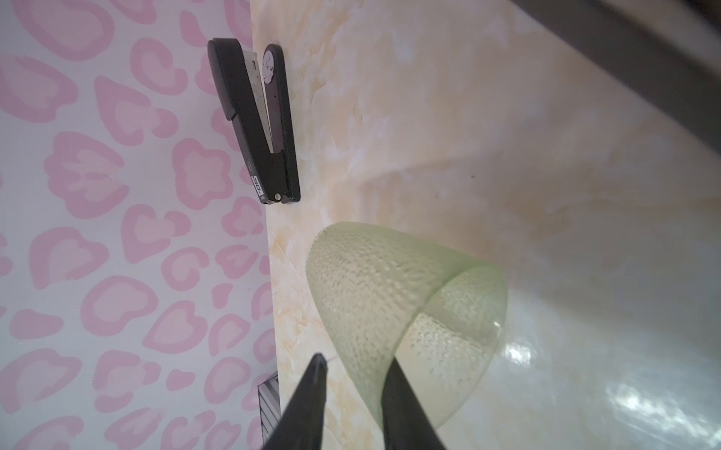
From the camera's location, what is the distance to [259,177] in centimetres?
24.3

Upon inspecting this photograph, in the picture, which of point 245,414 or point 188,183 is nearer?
point 188,183

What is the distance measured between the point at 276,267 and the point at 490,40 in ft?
0.992

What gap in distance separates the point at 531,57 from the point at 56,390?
0.515 m

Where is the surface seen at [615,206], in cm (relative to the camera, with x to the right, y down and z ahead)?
(9.8, -0.6, 9.3)

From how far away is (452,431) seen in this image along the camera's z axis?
0.159 meters

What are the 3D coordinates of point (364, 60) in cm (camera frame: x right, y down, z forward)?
(0.9, -10.7, 17.6)

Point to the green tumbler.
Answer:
(389, 288)

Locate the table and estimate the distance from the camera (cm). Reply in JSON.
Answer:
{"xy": [468, 116], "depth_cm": 12.9}

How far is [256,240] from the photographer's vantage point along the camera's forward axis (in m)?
0.424

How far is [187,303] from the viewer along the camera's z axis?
36.7 centimetres

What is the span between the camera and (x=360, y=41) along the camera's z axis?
17.7cm

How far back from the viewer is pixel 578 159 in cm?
9.9

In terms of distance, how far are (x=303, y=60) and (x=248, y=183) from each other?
0.740 ft

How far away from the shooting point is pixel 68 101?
0.270 meters

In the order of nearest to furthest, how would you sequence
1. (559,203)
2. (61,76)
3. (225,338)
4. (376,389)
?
(376,389), (559,203), (61,76), (225,338)

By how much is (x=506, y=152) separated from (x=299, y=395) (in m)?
0.126

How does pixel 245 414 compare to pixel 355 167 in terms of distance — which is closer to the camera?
pixel 355 167

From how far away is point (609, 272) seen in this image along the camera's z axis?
3.80 inches
